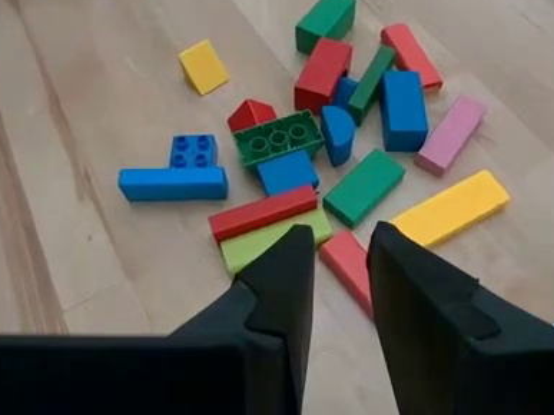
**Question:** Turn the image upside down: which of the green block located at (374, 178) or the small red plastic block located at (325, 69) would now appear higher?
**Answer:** the green block

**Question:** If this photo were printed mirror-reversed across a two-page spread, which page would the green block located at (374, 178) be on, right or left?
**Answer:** left

